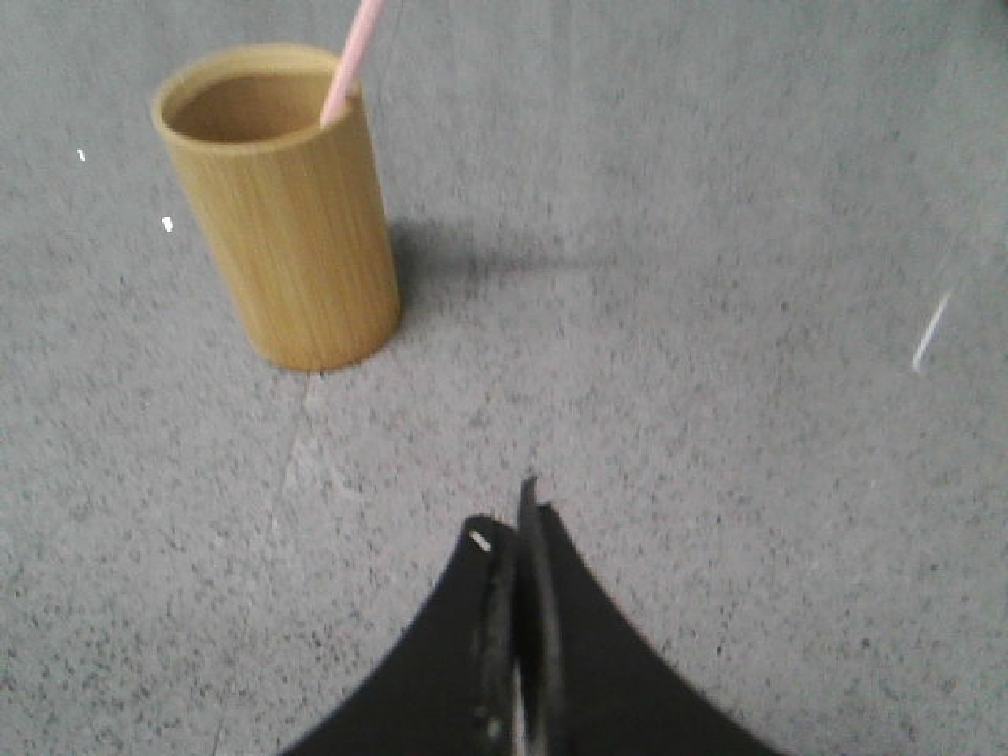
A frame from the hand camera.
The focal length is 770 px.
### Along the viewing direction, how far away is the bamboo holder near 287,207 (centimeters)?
30.5 cm

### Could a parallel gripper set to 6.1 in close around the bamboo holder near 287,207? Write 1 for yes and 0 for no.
1

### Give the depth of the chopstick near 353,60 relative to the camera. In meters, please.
0.288 m

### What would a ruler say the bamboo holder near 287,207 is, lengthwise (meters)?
0.146 m

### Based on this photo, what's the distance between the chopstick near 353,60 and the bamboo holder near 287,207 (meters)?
0.061 m

